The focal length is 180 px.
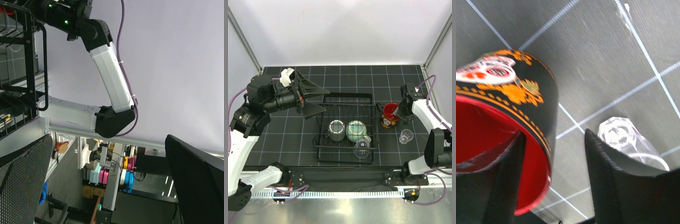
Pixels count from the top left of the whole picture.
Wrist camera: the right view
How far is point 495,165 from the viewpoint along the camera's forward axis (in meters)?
0.078

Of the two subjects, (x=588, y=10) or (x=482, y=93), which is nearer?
(x=482, y=93)

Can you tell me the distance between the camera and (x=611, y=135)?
22.8 cm

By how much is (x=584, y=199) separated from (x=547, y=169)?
0.723 feet

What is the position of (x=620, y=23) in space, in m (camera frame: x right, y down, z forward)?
(0.048, -0.083, 0.172)

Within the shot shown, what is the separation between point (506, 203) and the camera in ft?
0.307

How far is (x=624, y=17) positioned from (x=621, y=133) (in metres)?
0.129

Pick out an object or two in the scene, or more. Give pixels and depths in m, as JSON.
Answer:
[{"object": "skull cup", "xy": [501, 88], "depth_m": 0.105}]

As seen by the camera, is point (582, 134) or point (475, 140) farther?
point (582, 134)

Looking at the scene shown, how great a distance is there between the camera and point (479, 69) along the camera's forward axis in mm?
116

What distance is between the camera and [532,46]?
182 mm

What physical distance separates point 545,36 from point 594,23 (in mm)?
48

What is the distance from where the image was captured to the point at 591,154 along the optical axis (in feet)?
0.413

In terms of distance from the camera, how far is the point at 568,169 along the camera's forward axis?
26.7cm

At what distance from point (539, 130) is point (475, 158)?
37 millimetres

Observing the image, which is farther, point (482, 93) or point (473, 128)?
point (473, 128)

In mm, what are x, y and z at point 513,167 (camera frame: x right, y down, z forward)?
(-33, 33, 107)

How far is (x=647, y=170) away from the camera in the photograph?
70mm
